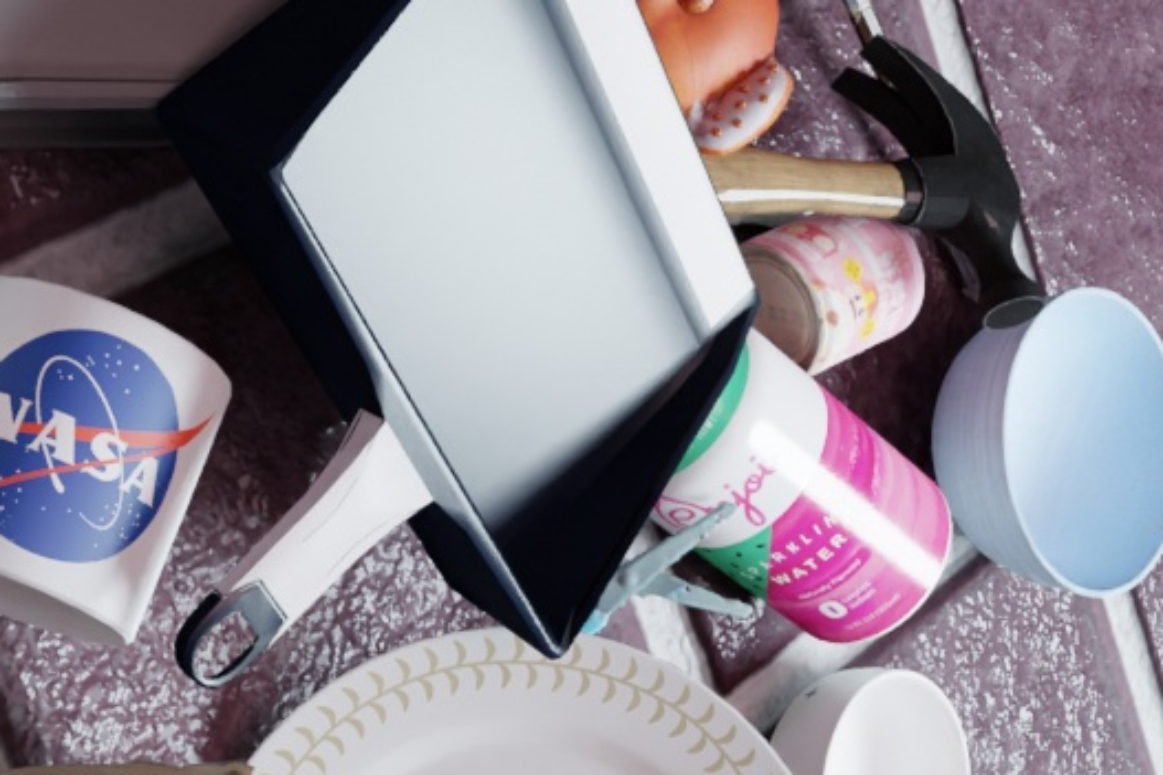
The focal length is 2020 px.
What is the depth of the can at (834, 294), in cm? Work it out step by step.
Opposite edges: (750, 273), (926, 275)
True size: about 7.9 cm
Size in pixels = sqrt((926 - 750)^2 + (275 - 273)^2) = 176 px
Depth = focal length * true size / size in pixels = 2020 * 7.9 / 176 = 90.7 cm
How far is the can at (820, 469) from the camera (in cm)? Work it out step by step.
Opposite edges: (701, 425), (924, 602)
True size: about 12.2 cm
Size in pixels = sqrt((924 - 701)^2 + (602 - 425)^2) = 285 px
Depth = focal length * true size / size in pixels = 2020 * 12.2 / 285 = 86.5 cm
